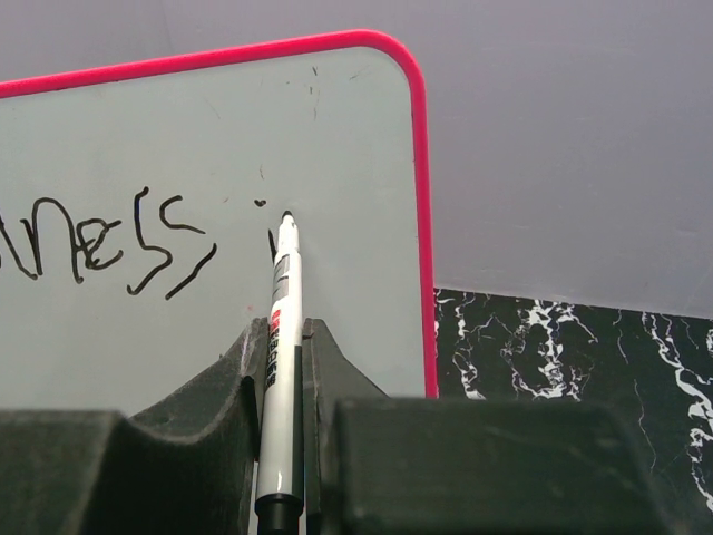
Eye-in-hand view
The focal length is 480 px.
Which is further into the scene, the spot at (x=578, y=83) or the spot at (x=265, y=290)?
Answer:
the spot at (x=578, y=83)
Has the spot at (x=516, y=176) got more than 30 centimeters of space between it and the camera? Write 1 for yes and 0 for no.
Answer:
1
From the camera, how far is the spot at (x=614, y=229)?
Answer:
roughly 59.2 centimeters
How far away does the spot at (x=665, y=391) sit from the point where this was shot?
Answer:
roughly 54.2 centimeters
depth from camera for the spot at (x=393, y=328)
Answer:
roughly 23.0 centimeters
